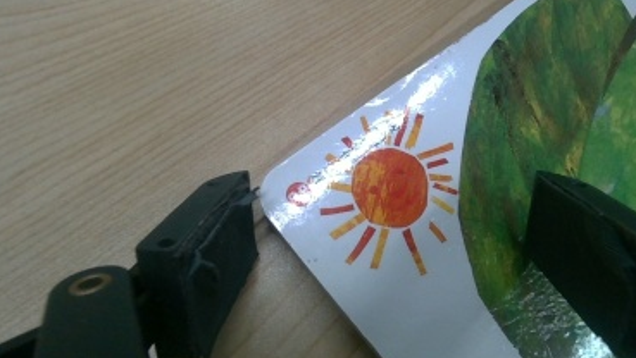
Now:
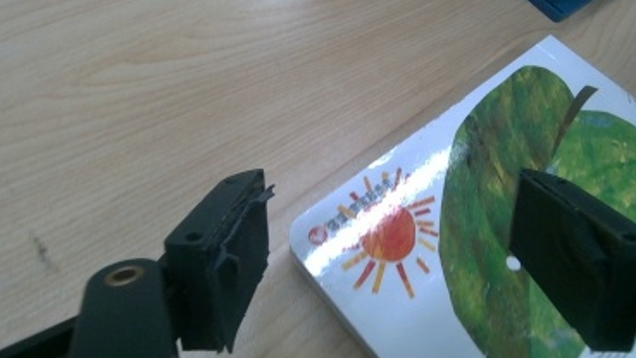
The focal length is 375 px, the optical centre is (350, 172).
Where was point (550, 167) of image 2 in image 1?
[601, 107]
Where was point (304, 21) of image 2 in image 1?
out of view
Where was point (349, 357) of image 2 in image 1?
[341, 350]
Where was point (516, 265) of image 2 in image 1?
hidden
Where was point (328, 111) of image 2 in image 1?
[314, 37]
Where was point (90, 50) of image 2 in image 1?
out of view
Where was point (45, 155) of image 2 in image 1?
out of view
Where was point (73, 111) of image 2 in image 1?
out of view
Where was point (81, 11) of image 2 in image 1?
out of view
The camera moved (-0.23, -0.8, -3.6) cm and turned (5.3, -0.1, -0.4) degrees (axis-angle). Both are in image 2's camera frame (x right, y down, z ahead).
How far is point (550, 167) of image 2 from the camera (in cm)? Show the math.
Same point in image 1: (601, 107)
Lens distortion: small
With the camera's turn undone = (601, 107) rotated by (-5.3, 0.1, 0.4) degrees = (599, 144)
Shift in x = 599 − 550 = 49 px
Pixels from centre = 599 − 350 = 249 px
Depth = (focal length × move right − pixels from centre × move ahead) / shift = (375 × (-0.23) − 249 × (-3.6)) / 49 = (-86.25 − (-896.4)) / 49 = 810.15 / 49 = 16.5 cm
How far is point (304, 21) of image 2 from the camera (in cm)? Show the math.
Same point in image 1: out of view, so can't triangulate
Estimated depth ≈ 20.1 cm
